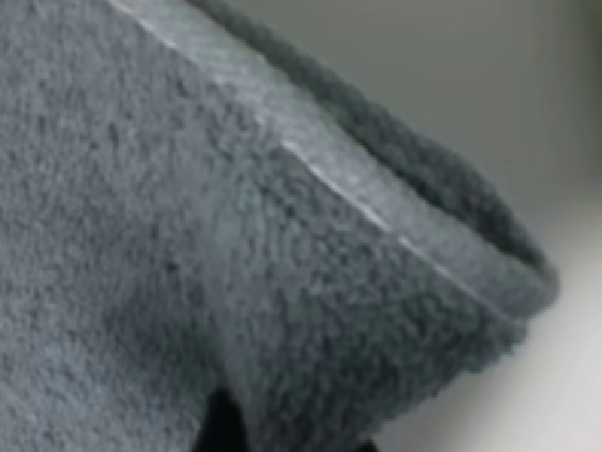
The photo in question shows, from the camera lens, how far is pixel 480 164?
0.191 m

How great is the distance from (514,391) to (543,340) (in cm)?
1.5

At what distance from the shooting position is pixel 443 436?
0.222 metres

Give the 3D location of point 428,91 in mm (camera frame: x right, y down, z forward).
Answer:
(25, -27, 183)

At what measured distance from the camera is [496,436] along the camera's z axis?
0.729 feet

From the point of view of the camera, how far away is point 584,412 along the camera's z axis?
220 millimetres

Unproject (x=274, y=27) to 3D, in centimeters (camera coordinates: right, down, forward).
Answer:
(-0.5, -3.7, 17.0)

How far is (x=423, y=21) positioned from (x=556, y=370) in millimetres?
89

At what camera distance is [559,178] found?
0.193 meters

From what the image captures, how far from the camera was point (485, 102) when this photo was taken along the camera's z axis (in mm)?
185

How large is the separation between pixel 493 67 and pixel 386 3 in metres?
0.025

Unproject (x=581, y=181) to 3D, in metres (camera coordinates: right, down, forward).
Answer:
(0.058, -0.009, 0.194)

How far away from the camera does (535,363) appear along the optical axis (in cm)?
21.4

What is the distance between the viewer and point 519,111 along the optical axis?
0.186 meters

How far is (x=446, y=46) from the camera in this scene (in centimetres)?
17.9
